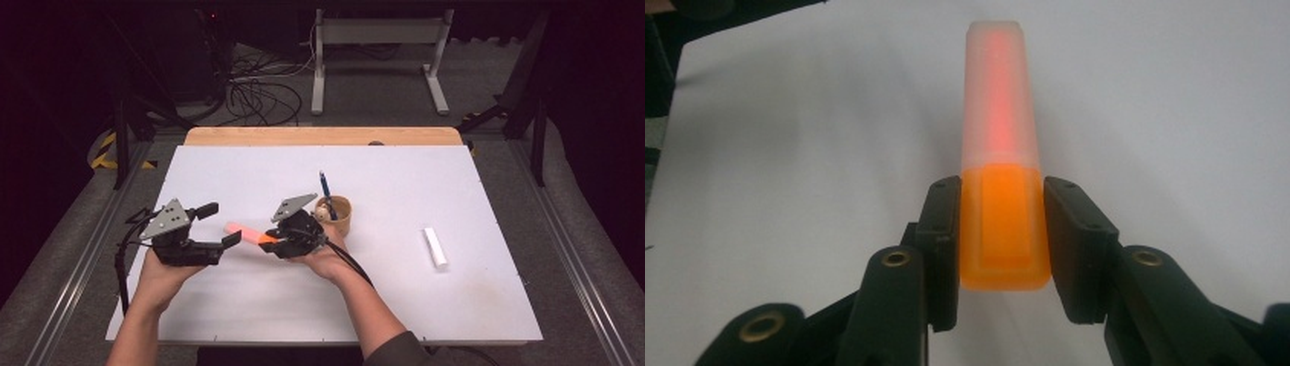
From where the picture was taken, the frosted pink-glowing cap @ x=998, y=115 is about 4 inches away.
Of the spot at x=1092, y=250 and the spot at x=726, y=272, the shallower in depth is the spot at x=1092, y=250.
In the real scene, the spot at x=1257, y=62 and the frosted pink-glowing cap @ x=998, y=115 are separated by 8 inches, point to point.
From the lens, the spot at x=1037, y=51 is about 9 inches away.
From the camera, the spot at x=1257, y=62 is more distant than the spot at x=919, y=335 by 6 inches.
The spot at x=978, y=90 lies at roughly 4 inches from the camera.
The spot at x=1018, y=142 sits 4 inches from the camera.
